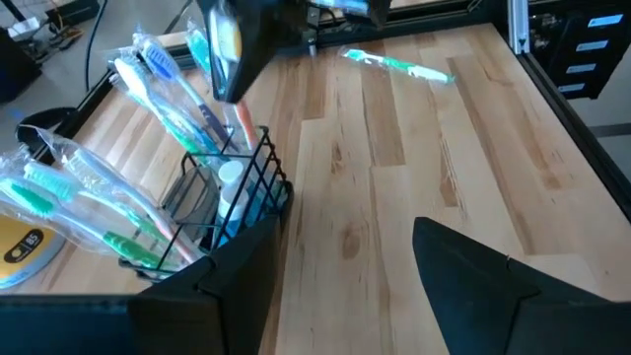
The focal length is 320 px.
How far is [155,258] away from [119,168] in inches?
11.82

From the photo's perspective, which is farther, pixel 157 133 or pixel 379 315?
pixel 157 133

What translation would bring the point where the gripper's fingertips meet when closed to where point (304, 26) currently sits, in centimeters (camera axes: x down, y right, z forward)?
(-13.3, -2.0, 12.6)

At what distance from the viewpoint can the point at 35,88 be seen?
275.6 cm

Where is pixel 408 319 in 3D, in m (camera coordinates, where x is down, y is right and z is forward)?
(0.115, 0.075, 0.262)

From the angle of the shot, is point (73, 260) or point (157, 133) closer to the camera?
point (73, 260)

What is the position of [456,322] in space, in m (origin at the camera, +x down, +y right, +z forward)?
(0.036, 0.035, 0.079)

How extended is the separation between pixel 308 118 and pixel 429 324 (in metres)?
0.306

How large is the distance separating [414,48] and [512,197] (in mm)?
318

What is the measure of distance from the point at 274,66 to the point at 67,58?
358.2cm

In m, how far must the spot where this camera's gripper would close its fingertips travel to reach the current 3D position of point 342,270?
0.203

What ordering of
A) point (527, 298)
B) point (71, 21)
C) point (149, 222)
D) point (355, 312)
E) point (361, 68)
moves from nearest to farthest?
point (527, 298) → point (149, 222) → point (355, 312) → point (361, 68) → point (71, 21)

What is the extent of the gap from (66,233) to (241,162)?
0.432 ft

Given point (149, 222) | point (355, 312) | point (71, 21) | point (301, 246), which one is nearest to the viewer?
point (149, 222)

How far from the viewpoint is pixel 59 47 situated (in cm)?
326.2

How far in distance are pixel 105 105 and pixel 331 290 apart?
571 millimetres

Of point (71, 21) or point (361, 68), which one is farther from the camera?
point (71, 21)

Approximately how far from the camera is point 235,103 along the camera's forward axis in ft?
0.775

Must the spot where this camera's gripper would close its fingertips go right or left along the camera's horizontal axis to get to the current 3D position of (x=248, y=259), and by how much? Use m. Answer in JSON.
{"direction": "left", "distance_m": 0.026}

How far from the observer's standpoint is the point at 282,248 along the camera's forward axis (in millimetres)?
328

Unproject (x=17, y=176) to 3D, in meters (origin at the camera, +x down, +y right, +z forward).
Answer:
(-0.002, -0.172, 0.181)

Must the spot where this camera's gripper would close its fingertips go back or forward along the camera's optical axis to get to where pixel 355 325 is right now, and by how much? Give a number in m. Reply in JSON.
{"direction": "forward", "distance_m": 0.157}

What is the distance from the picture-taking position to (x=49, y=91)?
2.683m

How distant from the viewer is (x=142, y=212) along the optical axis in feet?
0.764

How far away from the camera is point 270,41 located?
230mm

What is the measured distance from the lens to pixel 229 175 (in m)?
0.271

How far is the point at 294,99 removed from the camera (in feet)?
1.627
